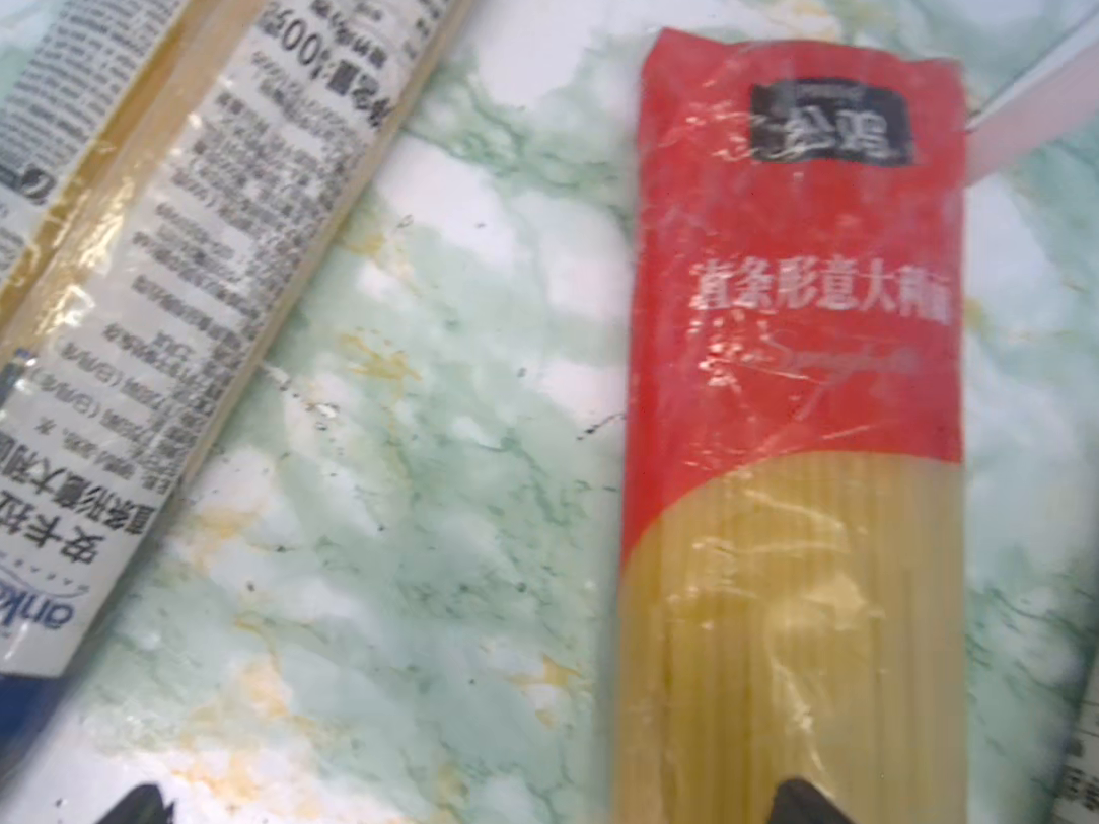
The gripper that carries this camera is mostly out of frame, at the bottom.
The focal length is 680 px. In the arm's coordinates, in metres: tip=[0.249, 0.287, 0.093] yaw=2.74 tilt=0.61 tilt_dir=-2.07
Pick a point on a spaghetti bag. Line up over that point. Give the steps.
Spaghetti bag: pixel (789, 606)
Going straight down, the gripper lands at: (434, 689)
Error right in the image ~ 0.077 m
Error up in the image ~ 0.022 m
Image right, in the arm's axes = (cos(yaw), sin(yaw)) = (cos(2.74), sin(2.74)) = (-0.920, 0.391)
Image up, in the arm's axes = (-sin(yaw), cos(yaw)) = (-0.391, -0.920)
Move = error right * image right + error up * image up = 0.077 * (-0.920, 0.391) + 0.022 * (-0.391, -0.920) = (-0.079, 0.010) m
Goal = tip + move = (0.249, 0.287) + (-0.079, 0.010) = (0.170, 0.297) m
Distance to move = sqrt((-0.079)**2 + 0.010**2) = 0.080 m
Lined up to begin with (within 0.02 m)? 0.080 >= 0.02, so no
